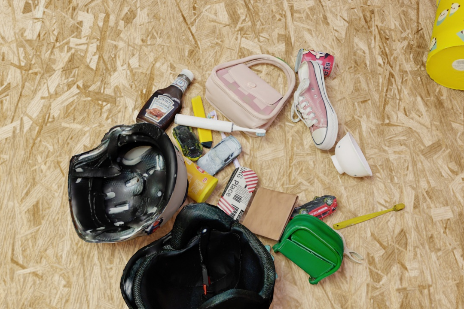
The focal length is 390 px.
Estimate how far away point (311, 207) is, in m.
0.880
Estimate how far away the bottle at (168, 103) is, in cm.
98.5
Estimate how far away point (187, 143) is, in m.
0.933
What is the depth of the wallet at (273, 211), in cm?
87.8
